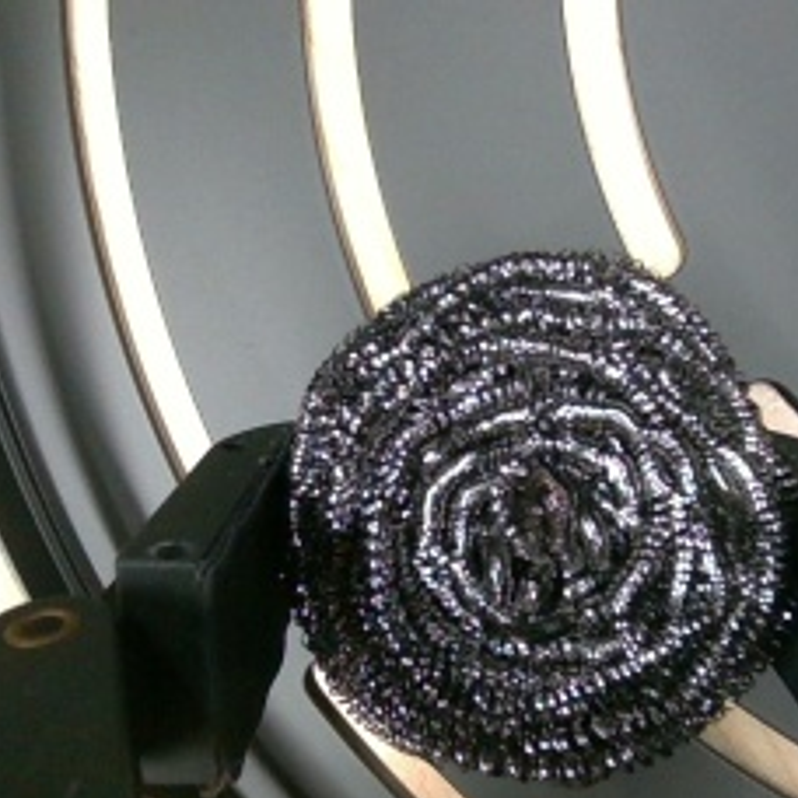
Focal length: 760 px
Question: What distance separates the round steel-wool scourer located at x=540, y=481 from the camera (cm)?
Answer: 6.7

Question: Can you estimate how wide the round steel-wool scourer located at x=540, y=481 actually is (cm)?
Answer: 4.6

